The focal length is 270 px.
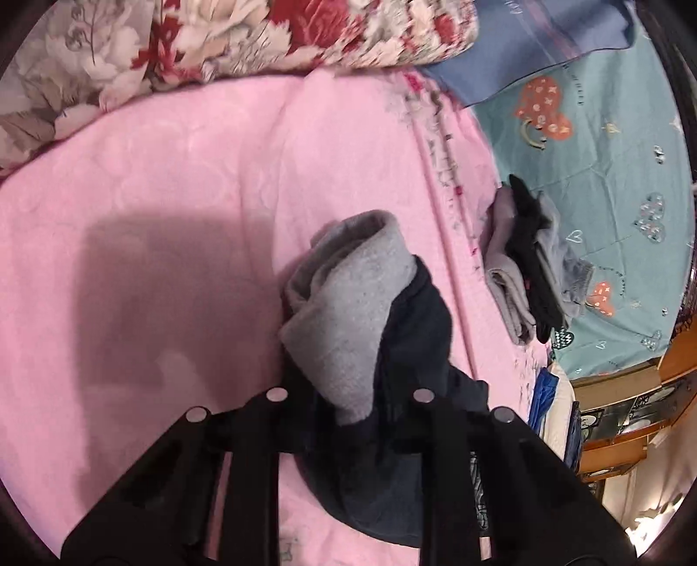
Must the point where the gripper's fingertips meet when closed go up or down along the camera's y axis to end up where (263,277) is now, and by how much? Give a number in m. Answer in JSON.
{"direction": "up", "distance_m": 0.035}

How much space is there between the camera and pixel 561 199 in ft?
1.58

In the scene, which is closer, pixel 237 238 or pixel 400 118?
pixel 237 238

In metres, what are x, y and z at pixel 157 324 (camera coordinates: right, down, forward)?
(-0.076, 0.019, 0.086)

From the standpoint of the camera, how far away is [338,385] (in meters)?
0.09

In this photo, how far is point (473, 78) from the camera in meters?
0.38

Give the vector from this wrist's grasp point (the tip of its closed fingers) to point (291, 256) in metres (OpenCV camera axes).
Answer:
(-0.031, -0.046, 0.015)

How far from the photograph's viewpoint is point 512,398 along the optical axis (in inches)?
16.34

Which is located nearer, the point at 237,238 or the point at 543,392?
the point at 237,238

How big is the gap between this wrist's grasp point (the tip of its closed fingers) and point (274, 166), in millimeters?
113

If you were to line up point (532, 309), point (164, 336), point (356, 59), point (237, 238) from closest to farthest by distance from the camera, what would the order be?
point (164, 336)
point (237, 238)
point (356, 59)
point (532, 309)

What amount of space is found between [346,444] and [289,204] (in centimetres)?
13.0

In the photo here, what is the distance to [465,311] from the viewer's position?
29.6cm

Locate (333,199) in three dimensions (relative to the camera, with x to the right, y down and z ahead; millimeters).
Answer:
(-10, -54, 182)

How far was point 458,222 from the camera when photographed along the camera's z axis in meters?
0.34

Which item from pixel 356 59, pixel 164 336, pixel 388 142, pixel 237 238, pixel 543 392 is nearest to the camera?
pixel 164 336

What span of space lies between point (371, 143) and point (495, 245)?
250 millimetres

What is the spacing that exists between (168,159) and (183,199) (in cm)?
2.4

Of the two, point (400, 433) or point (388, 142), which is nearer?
point (400, 433)

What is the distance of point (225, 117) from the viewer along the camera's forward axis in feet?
0.42

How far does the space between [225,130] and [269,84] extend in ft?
0.21

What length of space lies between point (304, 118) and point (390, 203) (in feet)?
0.35

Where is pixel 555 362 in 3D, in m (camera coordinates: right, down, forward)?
(0.710, 0.293, 0.678)

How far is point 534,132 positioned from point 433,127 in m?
0.32

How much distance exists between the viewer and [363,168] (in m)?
0.22

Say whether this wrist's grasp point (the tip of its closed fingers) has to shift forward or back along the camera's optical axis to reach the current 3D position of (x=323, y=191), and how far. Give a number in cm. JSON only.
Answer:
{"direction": "forward", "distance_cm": 4.6}

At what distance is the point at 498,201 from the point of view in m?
0.43
